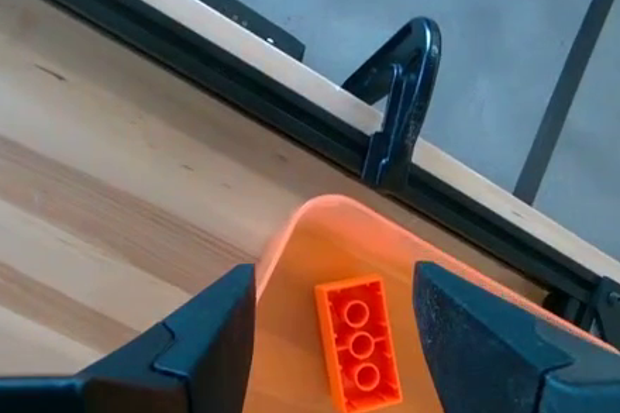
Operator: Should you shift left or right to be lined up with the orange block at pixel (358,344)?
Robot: right
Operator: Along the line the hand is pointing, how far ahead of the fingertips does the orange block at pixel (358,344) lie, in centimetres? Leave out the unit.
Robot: 10.2
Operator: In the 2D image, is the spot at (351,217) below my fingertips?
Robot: no
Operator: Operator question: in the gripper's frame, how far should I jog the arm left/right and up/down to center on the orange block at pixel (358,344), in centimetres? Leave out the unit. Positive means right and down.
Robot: 2.2, 9.8
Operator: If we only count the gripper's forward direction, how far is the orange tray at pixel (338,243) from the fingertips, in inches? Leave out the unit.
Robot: 5.3
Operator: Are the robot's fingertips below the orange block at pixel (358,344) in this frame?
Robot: no
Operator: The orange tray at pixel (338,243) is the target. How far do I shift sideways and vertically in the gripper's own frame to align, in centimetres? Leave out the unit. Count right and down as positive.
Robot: 1.3, 5.6
